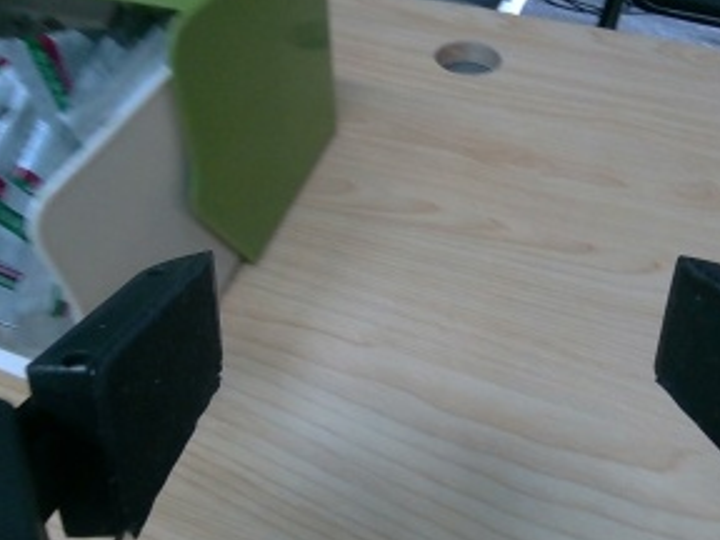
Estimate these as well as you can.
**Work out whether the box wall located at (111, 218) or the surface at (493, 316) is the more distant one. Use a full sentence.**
Of the pair the box wall located at (111, 218) and the surface at (493, 316), the one farther out is the surface at (493, 316).

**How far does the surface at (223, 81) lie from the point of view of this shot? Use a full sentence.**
From the lens, the surface at (223, 81) is about 20.4 centimeters away.

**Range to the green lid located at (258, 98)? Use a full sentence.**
The camera is separated from the green lid located at (258, 98) by 23.3 centimeters.

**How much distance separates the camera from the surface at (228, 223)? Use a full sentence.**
Seen from the camera, the surface at (228, 223) lies at a depth of 23.7 centimeters.

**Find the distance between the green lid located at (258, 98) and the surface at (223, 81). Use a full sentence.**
distance from the green lid located at (258, 98) to the surface at (223, 81) is roughly 3.0 centimeters

